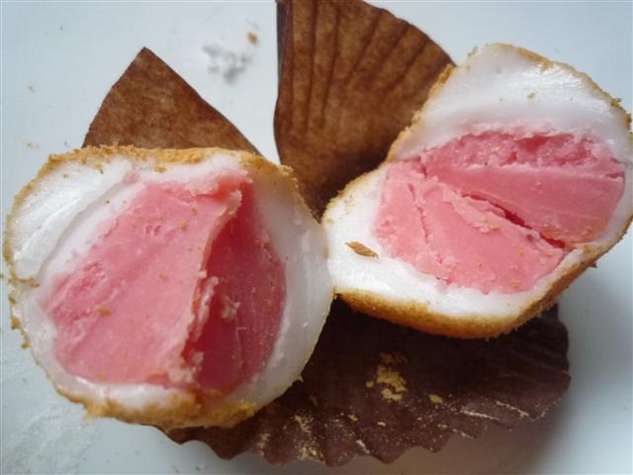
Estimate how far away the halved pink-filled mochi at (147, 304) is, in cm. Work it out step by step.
Edges: (9, 293), (331, 293)
Real size ≈ 6.3 cm
Size in the image = 331 − 9 = 322 px
Focal length ≈ 460 px
Depth = focal length × real size ÷ size in the image = 460 × 6.3 ÷ 322 = 9.0 cm
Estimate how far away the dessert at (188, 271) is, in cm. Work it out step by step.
Edges: (8, 293), (333, 293)
Real size ≈ 6.4 cm
Size in the image = 333 − 8 = 325 px
Depth = focal length × real size ÷ size in the image = 460 × 6.4 ÷ 325 = 9.1 cm
